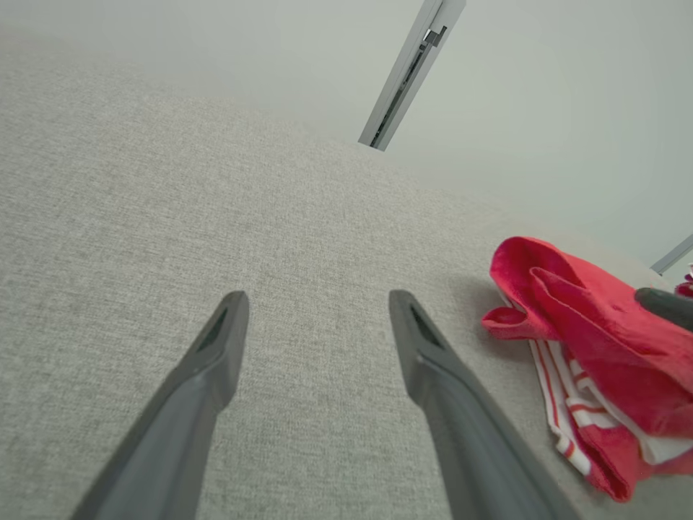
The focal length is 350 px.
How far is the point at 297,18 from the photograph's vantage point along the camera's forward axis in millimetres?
642

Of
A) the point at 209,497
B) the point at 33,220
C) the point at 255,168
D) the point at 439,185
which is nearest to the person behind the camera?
the point at 209,497

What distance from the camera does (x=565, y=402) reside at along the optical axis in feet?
0.693

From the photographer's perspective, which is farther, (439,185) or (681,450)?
(439,185)

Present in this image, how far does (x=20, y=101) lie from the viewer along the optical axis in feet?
0.714

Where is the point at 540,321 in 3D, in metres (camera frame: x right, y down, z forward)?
(0.113, 0.036, 0.211)

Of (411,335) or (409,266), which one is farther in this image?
(409,266)

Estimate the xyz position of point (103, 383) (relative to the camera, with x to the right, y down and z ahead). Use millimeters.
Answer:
(-89, 45, 121)

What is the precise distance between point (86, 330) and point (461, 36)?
2.574 feet

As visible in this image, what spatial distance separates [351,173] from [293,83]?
47.8 centimetres

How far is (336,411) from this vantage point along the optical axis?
154 millimetres

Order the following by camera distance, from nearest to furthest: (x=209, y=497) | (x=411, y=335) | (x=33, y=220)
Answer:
(x=411, y=335) → (x=209, y=497) → (x=33, y=220)

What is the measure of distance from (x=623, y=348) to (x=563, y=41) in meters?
0.755

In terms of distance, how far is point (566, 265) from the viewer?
0.743 ft

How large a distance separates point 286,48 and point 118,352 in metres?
0.694

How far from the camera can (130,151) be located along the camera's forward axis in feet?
0.727

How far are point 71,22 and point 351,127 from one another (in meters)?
0.555

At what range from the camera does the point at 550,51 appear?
2.354 ft

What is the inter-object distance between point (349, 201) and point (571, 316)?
17.0 centimetres

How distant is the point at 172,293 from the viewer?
158 millimetres

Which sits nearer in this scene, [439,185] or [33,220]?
[33,220]

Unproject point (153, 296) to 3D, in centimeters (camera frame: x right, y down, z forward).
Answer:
(-8.7, 1.6, 15.3)

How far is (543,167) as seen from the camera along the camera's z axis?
88.8cm
